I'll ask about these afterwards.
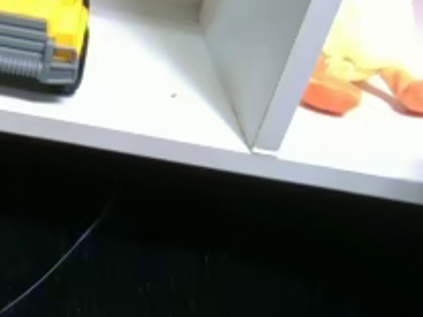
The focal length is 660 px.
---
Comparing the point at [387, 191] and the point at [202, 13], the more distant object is the point at [202, 13].
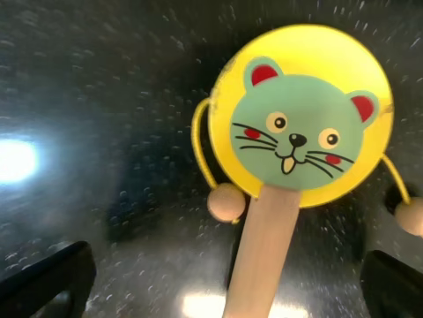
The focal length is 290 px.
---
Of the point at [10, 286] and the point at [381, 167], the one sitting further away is the point at [381, 167].
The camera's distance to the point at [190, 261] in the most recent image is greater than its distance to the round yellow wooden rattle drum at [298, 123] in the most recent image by 28 millimetres.
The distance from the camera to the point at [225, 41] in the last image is 86 millimetres.
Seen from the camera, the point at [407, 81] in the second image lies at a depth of 83 millimetres.
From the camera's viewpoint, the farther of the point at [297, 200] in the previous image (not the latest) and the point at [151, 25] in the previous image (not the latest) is the point at [297, 200] in the previous image (not the latest).
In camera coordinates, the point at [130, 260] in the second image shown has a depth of 111 millimetres.
